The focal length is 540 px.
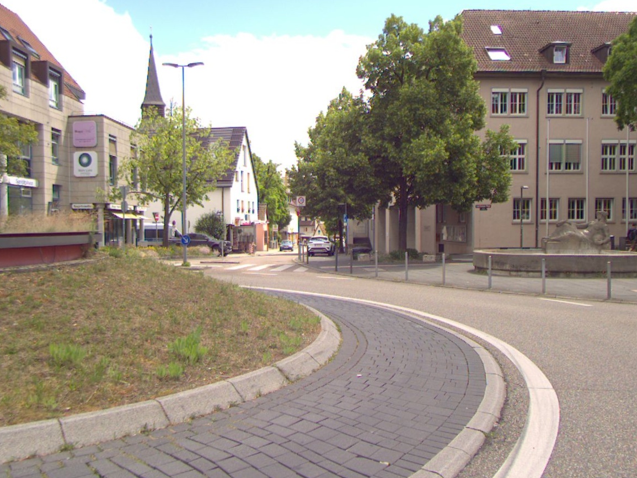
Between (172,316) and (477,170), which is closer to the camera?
(172,316)

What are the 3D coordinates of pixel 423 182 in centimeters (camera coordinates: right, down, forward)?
(493, -257, 2591)

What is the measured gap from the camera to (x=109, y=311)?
5.72m

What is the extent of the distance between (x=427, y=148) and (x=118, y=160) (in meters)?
18.8

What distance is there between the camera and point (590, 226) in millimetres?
22636

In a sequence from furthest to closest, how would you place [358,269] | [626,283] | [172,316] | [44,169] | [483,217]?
[483,217]
[44,169]
[358,269]
[626,283]
[172,316]

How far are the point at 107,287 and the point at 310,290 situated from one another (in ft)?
25.1

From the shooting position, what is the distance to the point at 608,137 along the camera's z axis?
37884mm

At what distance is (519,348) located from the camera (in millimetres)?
7493

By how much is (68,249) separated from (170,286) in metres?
1.71

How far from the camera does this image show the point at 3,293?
17.8ft

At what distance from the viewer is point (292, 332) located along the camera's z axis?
6.83 meters

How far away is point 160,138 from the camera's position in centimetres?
3246

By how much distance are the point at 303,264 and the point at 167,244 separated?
13855mm

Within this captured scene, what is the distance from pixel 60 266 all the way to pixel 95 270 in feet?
1.44

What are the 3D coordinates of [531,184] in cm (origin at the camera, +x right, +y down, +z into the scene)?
(1427, -354, 3730)

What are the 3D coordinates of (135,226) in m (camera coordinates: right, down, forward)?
(-14.60, -1.00, 42.45)

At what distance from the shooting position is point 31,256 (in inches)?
275

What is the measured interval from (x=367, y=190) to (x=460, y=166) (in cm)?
462

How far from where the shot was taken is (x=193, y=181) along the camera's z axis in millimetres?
36402

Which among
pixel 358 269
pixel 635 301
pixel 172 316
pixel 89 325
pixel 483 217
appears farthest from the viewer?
pixel 483 217

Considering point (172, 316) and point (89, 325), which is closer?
point (89, 325)

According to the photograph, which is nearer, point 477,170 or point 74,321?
point 74,321
